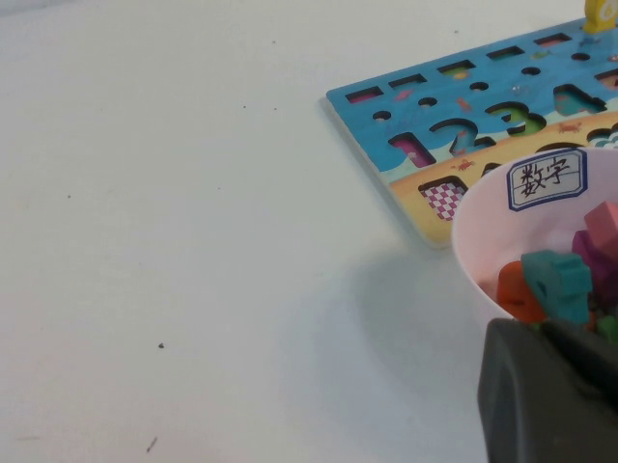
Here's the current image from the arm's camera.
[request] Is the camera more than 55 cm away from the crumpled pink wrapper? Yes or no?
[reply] I can't find the crumpled pink wrapper in this picture.
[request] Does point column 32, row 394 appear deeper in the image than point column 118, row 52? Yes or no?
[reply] no
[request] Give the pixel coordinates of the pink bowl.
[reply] column 473, row 241
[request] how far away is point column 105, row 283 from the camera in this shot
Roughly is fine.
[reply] 35 cm
